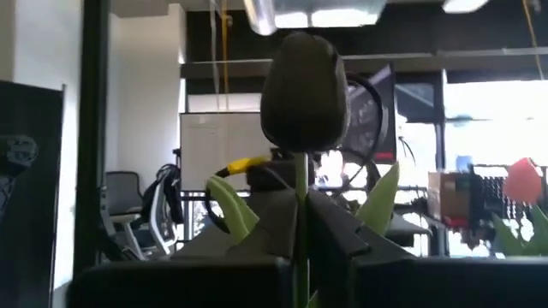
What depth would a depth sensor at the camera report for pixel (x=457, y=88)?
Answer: about 3.35 m
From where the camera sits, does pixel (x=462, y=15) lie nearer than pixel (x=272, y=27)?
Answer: no
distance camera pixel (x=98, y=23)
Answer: about 0.47 m
